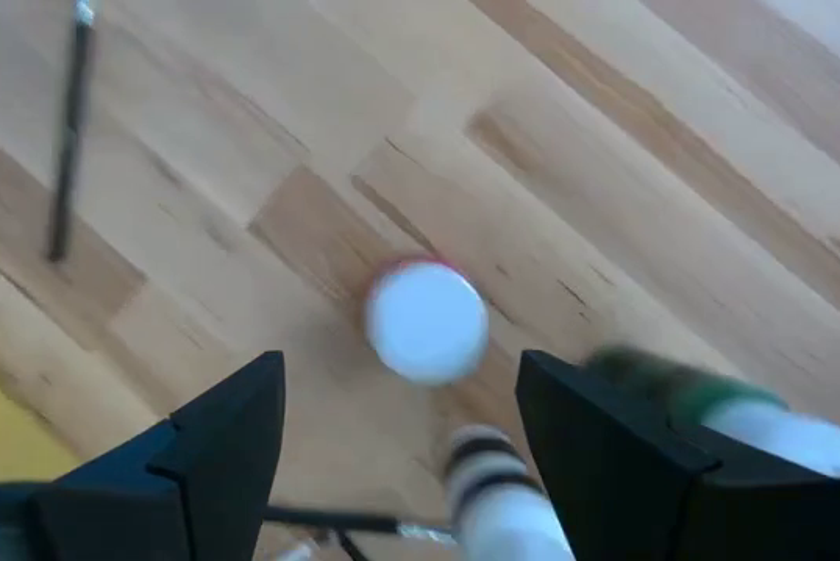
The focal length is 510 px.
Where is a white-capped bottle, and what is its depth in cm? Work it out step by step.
Location: (427, 321)
Edges: (426, 260), (426, 385)
Span in pixels = 385 − 260 = 125 px
Real span ≈ 2.9 cm
Depth = focal length × real span ÷ span in pixels = 510 × 2.9 ÷ 125 = 11.8 cm
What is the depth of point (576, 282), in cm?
21.4
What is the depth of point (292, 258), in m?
0.22
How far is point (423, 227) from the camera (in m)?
0.22
